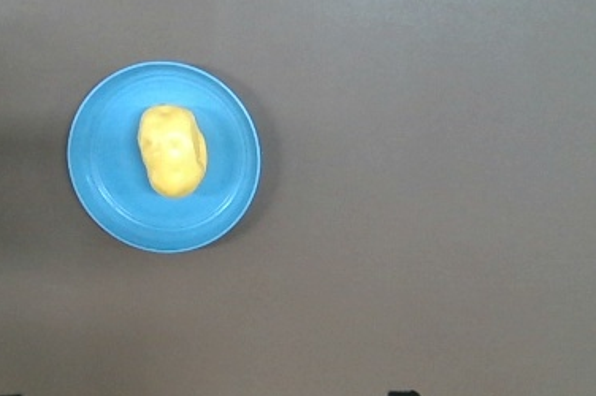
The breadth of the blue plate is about 197 millimetres.
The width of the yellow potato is 63 millimetres.
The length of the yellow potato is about 92 millimetres.
